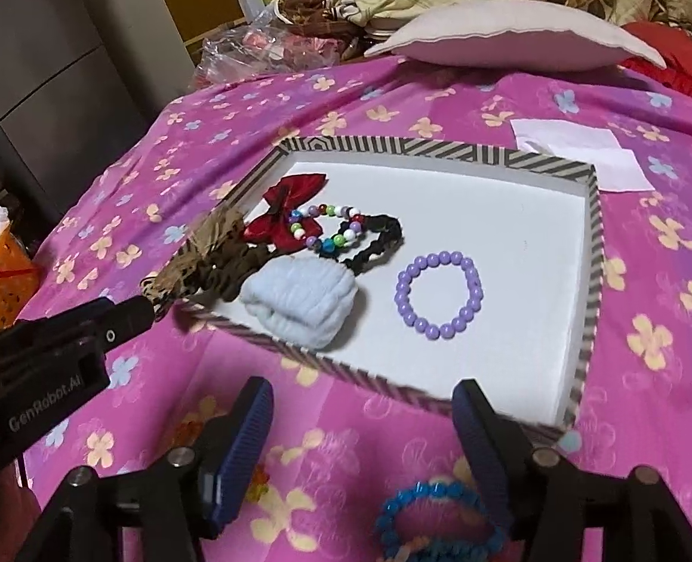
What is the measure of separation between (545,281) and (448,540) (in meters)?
0.181

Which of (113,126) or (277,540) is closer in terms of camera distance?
(277,540)

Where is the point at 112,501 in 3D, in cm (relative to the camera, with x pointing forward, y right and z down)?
(6.2, -5.6, 5.1)

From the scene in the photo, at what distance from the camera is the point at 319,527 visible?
0.564 feet

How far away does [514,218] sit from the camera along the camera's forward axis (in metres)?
0.275

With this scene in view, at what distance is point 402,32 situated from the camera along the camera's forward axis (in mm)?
423

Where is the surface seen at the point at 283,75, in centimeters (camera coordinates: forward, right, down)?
(73.8, -14.7, -47.3)

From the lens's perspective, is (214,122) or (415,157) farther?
(214,122)

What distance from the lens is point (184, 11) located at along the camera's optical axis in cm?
103.6

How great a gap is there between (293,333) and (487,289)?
0.444 feet

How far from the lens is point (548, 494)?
5.9 cm

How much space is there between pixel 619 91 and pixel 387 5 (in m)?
0.565

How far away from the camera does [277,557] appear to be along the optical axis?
6.45 inches

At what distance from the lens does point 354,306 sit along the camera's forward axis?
262mm

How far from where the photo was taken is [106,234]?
0.478 meters

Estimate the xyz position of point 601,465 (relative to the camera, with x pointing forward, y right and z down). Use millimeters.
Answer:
(147, 141, 102)

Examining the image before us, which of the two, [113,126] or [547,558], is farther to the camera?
[113,126]

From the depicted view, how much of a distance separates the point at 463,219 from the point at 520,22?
1.072 ft

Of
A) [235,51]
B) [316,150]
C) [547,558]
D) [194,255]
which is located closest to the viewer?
[547,558]

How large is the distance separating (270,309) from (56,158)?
129.5cm

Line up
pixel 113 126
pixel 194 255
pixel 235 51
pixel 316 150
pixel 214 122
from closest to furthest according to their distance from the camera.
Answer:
pixel 194 255, pixel 316 150, pixel 214 122, pixel 235 51, pixel 113 126

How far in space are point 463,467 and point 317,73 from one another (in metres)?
0.744

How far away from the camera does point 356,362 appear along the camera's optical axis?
23.4 cm
